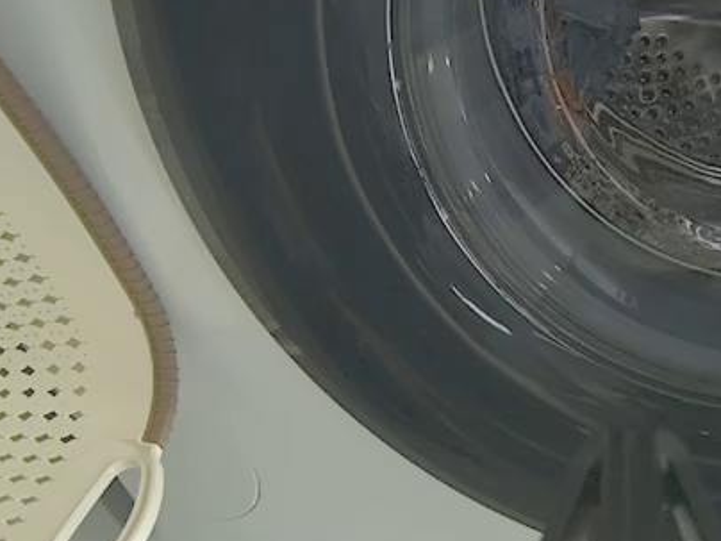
Tell me how far into the scene the point at <682, 233> sits, measured from the camera. Report lengths in cm. Tell me briefly.
=> The point at <682, 233> sits about 38.5 cm away.
Please estimate how far the point at <356, 366> lies from the point at <54, 279>. Report lengths in cm. Tell me briefly.
=> Roughly 16.4 cm in a straight line.
I'd like the distance from the camera to the point at <54, 279>. Report lengths in cm. Tell me briefly.
=> Close to 48.0 cm.
So is the point at <356, 366> further from the camera than 90 cm, would you say? Return a boolean.
=> False
Could you estimate how far the point at <536, 59> is from the camera? Report lengths in cm. Tell me briefly.
=> 37.2 cm.
depth check: the point at <15, 407> beyond the point at <409, 349>? Return a boolean.
=> True
From where this photo was taken, how far away is the point at <675, 386>? Report lengths in cm. Tell me briefly.
=> I'd say 38.7 cm.
how far between the point at <15, 407> and the point at <536, 59>
Report lengths in cm. Tell me briefly.
=> The distance is about 31.2 cm.
